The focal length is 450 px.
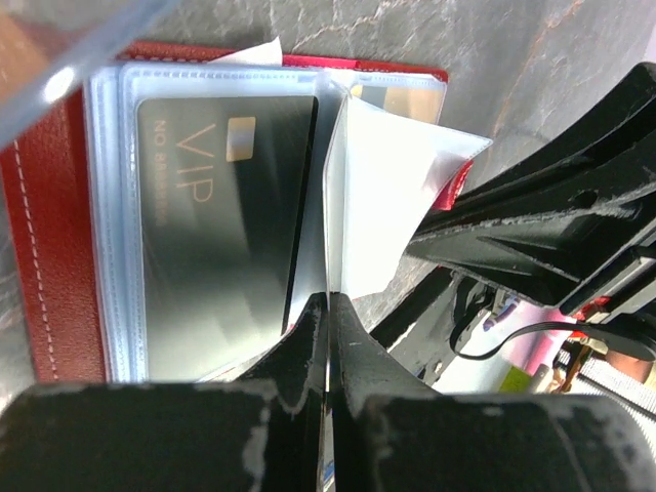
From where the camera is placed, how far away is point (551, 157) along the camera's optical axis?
0.190 meters

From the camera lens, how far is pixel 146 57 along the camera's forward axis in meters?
0.099

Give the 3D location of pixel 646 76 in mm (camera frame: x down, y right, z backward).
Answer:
(-65, 123, -168)

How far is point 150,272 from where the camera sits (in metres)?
0.121

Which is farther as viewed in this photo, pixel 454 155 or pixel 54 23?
pixel 454 155

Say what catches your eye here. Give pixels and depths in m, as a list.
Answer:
- black VIP card (221,226): 0.133 m
- gold card (398,97): 0.168 m

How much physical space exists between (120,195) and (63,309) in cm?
3.2

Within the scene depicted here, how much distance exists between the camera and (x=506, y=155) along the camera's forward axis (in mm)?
288

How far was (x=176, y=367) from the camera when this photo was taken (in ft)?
0.474

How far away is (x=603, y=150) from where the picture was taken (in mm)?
178

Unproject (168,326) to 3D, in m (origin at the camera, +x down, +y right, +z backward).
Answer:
(0.024, -0.048, -0.134)

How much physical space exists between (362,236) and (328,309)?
60mm

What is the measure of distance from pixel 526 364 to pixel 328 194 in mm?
652

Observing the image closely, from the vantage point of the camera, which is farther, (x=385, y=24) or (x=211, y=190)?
(x=385, y=24)

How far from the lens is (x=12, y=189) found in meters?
0.091

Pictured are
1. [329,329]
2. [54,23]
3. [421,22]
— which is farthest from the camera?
[421,22]

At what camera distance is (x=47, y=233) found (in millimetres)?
99

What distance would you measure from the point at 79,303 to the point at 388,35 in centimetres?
12.8
